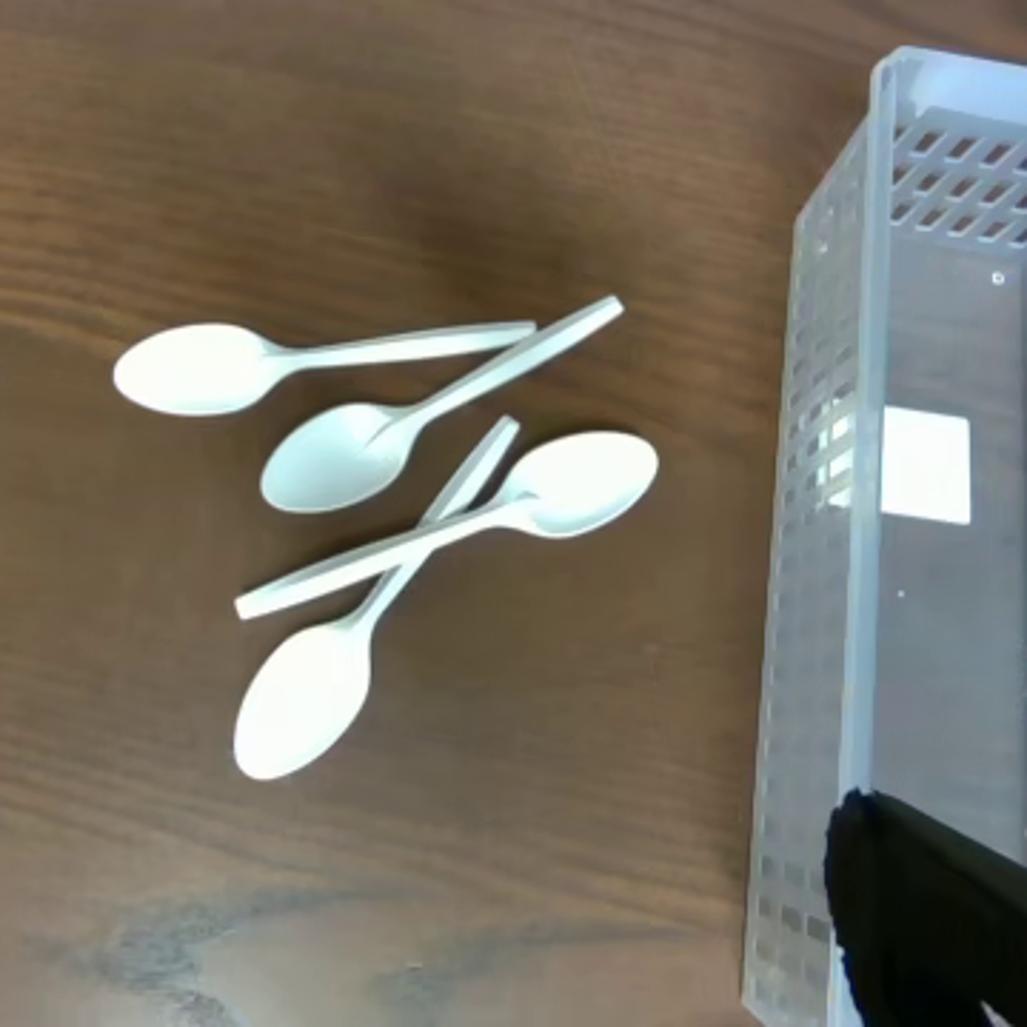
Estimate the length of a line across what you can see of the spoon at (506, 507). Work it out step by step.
Actual size: about 16.7 cm
Opposite edges: (244, 595), (658, 457)
Apparent size = sqrt((658 - 244)^2 + (595 - 457)^2) = 436 px
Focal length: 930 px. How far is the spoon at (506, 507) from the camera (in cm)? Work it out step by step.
Distance from the camera = focal length * actual size / apparent size = 930 * 16.7 / 436 = 35.6 cm
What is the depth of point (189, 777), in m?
0.336
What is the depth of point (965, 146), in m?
0.344
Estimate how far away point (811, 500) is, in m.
0.325
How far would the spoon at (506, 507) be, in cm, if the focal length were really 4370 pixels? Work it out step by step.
Distance from the camera = focal length * actual size / apparent size = 4370 * 16.7 / 436 = 167.4 cm
